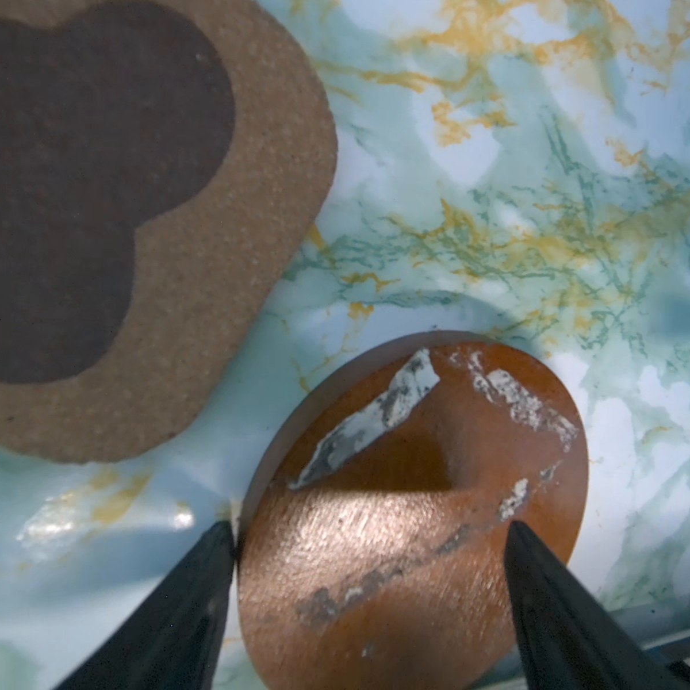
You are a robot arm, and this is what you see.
What distance is the scuffed brown disc located at (371, 562) from the robot's fingertips in cm? A rough figure will do.
Answer:
The scuffed brown disc located at (371, 562) is 1 cm away.
